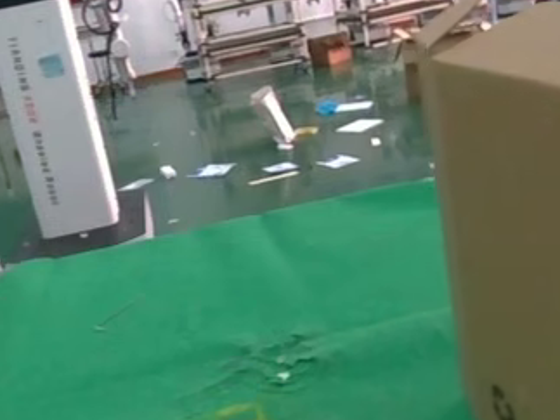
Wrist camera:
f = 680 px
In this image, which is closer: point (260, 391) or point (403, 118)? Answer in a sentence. In this photo, of point (260, 391) and point (403, 118), the one closer to the camera is point (260, 391).
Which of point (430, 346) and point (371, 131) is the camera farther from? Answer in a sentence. Of point (430, 346) and point (371, 131), the more remote from the camera is point (371, 131).
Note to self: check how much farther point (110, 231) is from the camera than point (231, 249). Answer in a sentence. Point (110, 231) is more remote from the camera than point (231, 249) by 152 centimeters.
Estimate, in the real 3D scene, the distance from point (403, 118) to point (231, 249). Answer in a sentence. Measured point to point, point (403, 118) and point (231, 249) are 301 centimeters apart.
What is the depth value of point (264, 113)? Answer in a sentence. From the look of it, point (264, 113) is 378 centimeters from the camera.
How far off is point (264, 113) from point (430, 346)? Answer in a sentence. Point (264, 113) lies at a distance from point (430, 346) of about 331 centimeters.
